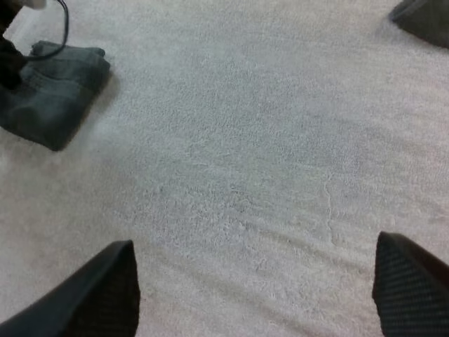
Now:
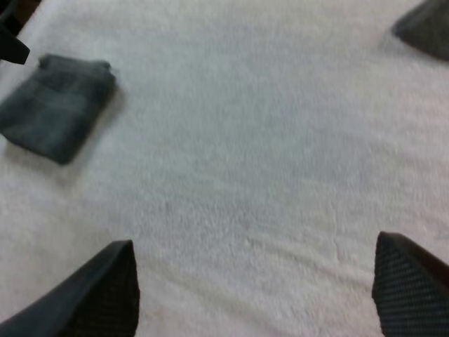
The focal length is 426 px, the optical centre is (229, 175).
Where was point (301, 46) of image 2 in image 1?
[297, 33]
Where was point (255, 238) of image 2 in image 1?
[250, 222]
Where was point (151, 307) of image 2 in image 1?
[144, 291]
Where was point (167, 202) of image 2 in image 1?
[161, 187]
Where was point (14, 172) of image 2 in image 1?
[7, 158]
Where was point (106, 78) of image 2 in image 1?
[101, 65]
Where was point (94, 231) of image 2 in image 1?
[87, 216]
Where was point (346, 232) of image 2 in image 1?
[341, 215]
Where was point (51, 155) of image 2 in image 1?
[44, 140]
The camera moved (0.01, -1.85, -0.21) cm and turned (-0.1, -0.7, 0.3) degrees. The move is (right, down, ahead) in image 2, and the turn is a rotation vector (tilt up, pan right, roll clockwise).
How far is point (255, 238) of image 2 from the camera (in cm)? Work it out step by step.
Match in image 1: (250, 222)
Lens distortion: small
Corrected for the turn = (250, 222) rotated by (0.1, 0.7, -0.3) degrees = (255, 221)
Shift in y = 221 − 238 = -17 px
Pixels from centre = 221 − 175 = 46 px
Depth = (focal length × move down − pixels from centre × move ahead) / shift = (426 × (-1.85) − 46 × (-0.21)) / (-17) = (-788.1 − (-9.66)) / (-17) = -778.44 / (-17) = 45.8 cm
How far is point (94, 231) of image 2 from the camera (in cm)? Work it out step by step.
Match in image 1: (87, 216)
Lens distortion: small
Corrected for the turn = (87, 216) rotated by (0.1, 0.7, -0.3) degrees = (93, 216)
Shift in y = 216 − 231 = -15 px
Pixels from centre = 216 − 175 = 41 px
Depth = (focal length × move down − pixels from centre × move ahead) / shift = (426 × (-1.85) − 41 × (-0.21)) / (-15) = (-788.1 − (-8.61)) / (-15) = -779.49 / (-15) = 52.0 cm
